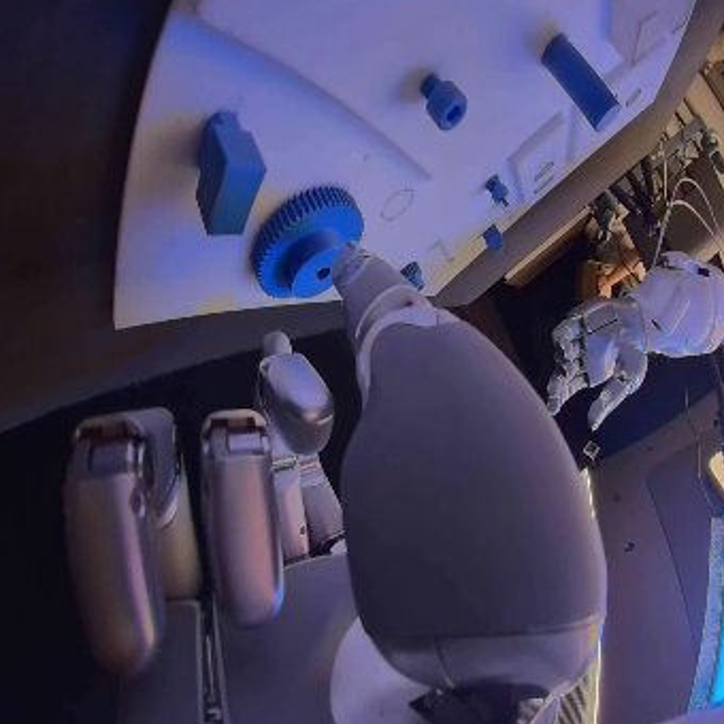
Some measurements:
Operator: Is the blue block seen at (233, 171) nearer the camera than the blue gear seen at (297, 248), or is it the reverse? Reply in plain English.
Robot: I'd say the blue block.
Operator: Give me a length estimate for the blue block seen at (233, 171). Answer in meters. Reply in plain English.
Robot: Maybe 0.032m.
